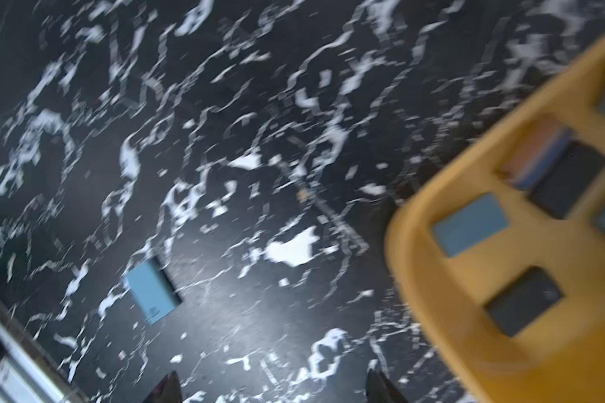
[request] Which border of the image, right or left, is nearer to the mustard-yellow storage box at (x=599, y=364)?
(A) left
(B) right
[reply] B
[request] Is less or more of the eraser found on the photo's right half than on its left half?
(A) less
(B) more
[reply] A
